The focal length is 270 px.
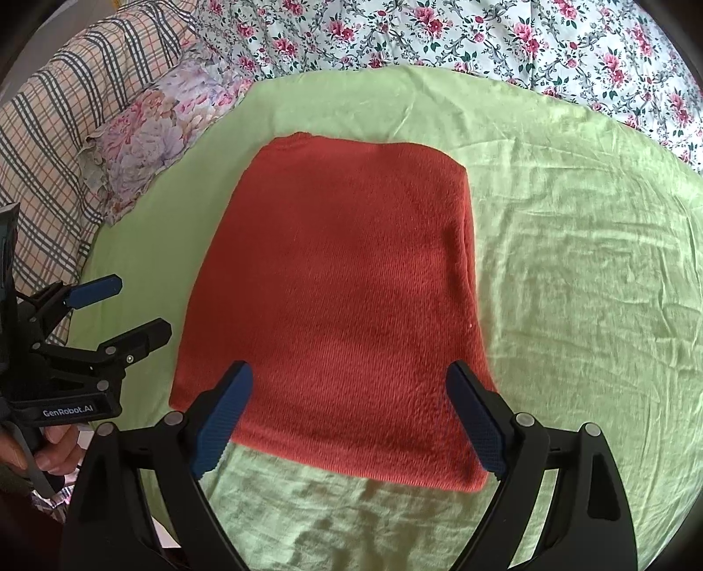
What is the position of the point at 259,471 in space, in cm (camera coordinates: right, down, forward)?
(-6.9, 13.9, 16.6)

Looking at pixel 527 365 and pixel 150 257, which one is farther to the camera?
pixel 150 257

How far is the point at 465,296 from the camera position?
0.165 m

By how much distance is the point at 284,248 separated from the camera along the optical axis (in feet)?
0.670

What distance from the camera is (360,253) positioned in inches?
7.58

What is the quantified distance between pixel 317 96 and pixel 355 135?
0.144 m

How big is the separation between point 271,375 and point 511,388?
0.536 feet

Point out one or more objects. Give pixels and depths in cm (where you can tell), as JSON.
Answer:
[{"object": "green sheet", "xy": [571, 286], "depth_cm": 17.2}, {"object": "quilt", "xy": [439, 34]}, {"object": "blanket", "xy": [57, 145]}, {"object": "sweater", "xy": [346, 281], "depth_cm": 18.4}, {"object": "pillow", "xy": [149, 136], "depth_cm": 39.2}]

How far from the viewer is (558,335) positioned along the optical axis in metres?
0.158

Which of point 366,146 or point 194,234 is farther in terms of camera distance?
point 194,234

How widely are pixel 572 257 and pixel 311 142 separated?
0.293 metres

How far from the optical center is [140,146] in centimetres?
38.6

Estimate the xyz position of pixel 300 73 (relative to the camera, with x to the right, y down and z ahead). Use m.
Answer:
(-0.098, -0.437, 0.409)

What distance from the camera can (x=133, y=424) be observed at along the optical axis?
0.667 feet

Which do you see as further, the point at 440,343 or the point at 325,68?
the point at 325,68

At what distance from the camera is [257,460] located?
170 mm

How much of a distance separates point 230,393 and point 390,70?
463 millimetres

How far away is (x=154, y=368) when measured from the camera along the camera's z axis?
22.8 centimetres
